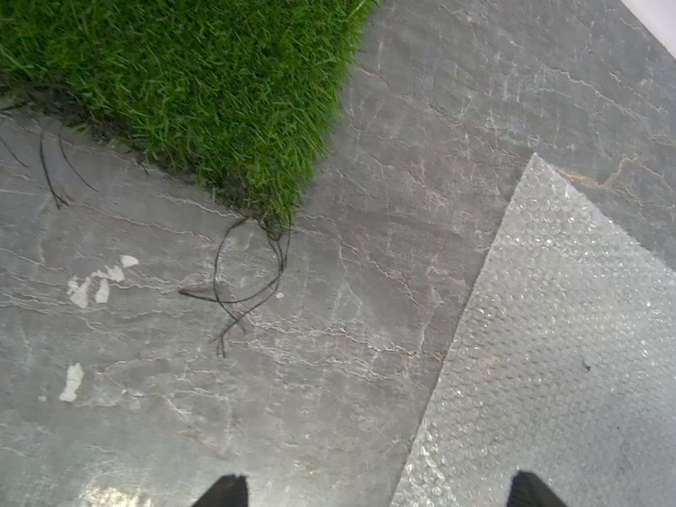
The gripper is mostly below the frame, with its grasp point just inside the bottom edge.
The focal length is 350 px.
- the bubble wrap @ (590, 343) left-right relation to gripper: Right
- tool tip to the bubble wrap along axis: 206 millimeters
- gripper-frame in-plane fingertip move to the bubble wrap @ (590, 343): Right 204 millimeters and down 93 millimeters
